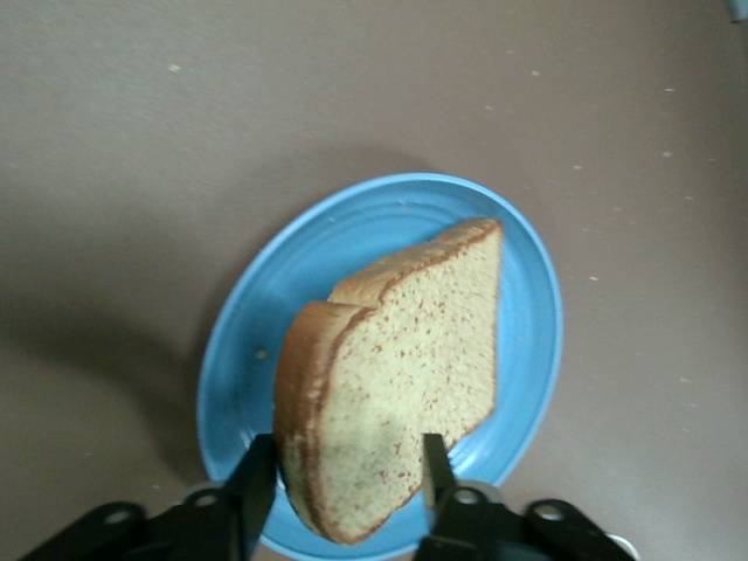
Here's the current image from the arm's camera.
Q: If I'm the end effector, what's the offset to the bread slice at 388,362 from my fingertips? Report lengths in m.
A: 0.014 m right, then 0.035 m up, then 0.001 m forward.
